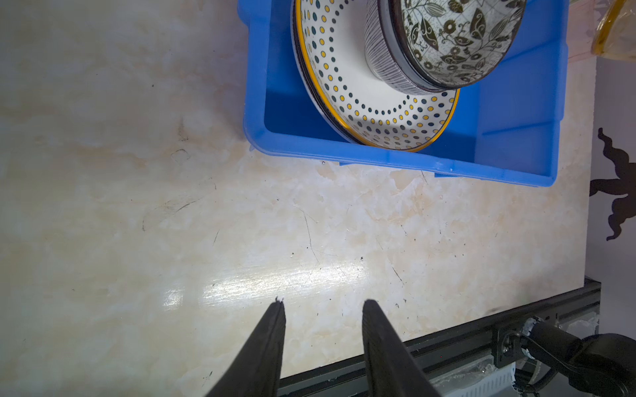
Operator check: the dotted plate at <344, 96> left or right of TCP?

It's right for the dotted plate at <344, 96>.

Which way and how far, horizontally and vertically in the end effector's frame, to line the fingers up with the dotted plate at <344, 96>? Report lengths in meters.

It's 0.026 m to the right and 0.066 m up in the gripper's frame.

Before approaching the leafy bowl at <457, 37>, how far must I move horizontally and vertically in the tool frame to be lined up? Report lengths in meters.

In the end effector's frame, pointing the fingers straight at the leafy bowl at <457, 37> calls for a shift of 0.132 m to the right and 0.114 m up.

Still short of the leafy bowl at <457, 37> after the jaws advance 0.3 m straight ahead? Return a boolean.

False

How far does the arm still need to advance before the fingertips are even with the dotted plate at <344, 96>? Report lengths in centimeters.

About 17.7 cm, forward only.

